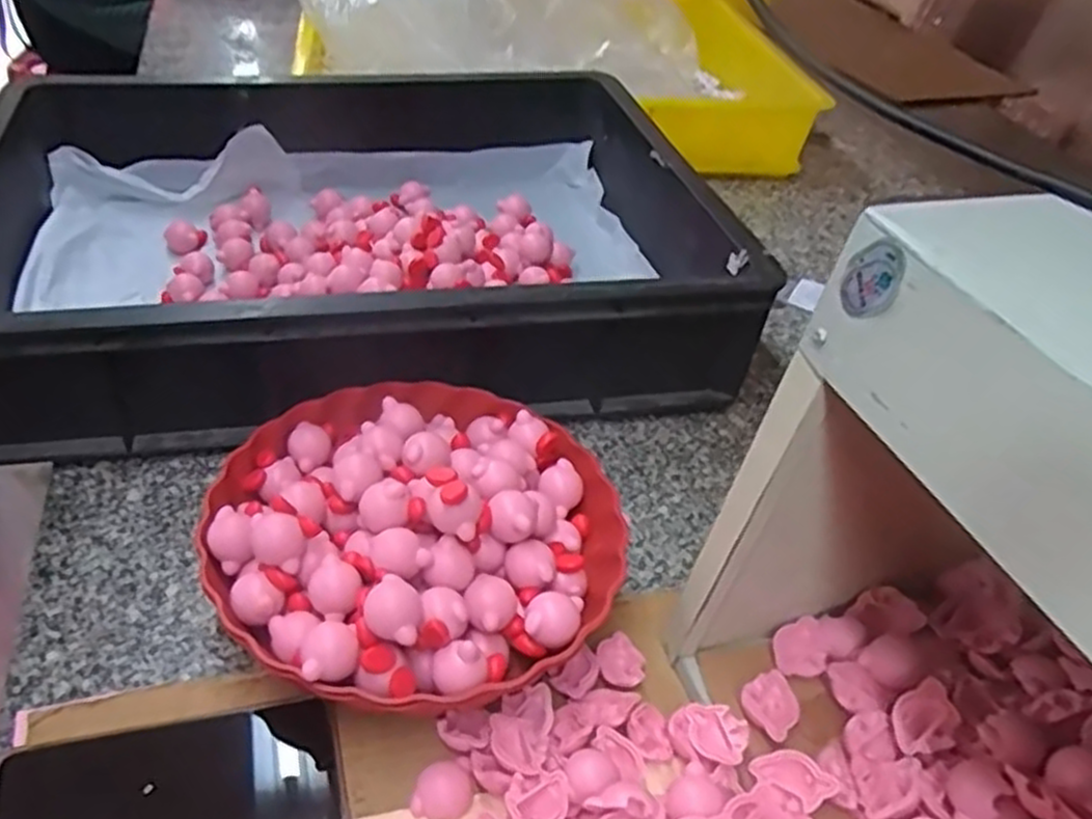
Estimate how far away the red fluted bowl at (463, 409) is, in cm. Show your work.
Edge pixels: (194, 546), (628, 546)
Real size ≈ 25.9 cm
Apparent size = 628 - 194 = 434 px
Focal length ≈ 790 px
Depth = focal length * real size / apparent size = 790 * 25.9 / 434 = 47.1 cm
